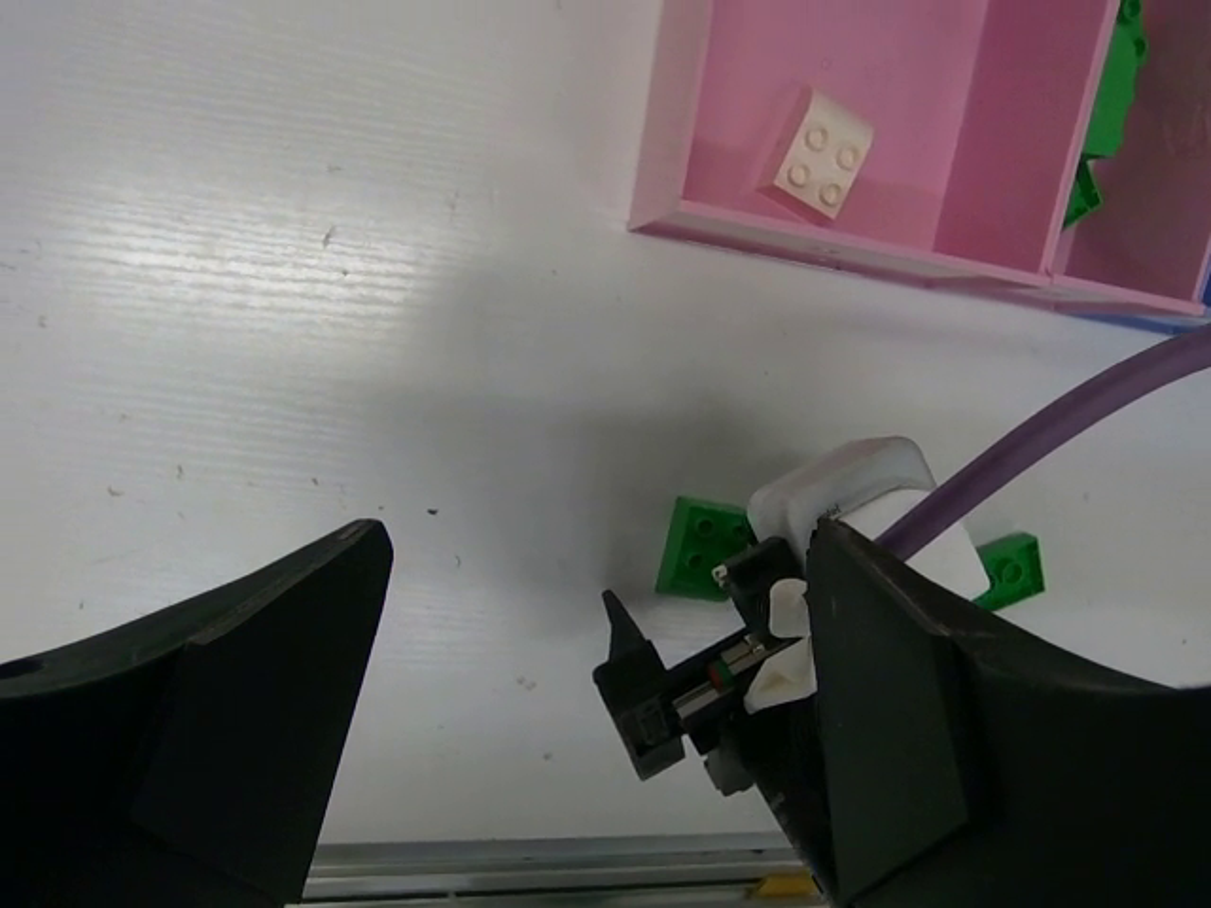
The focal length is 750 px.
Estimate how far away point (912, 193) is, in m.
0.33
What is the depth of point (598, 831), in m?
0.37
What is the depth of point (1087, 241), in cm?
34.9
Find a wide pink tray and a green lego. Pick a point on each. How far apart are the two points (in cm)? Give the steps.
Wide pink tray: pixel (977, 89), depth ≈ 32.5 cm
Green lego: pixel (708, 530), depth ≈ 33.2 cm
Gap across the image ≈ 22.8 cm
Depth gap = 33.2 - 32.5 = 0.7 cm
Straight-line distance = √(gap across the image² + depth gap²) = √(22.8² + 0.7²) = 22.8 cm
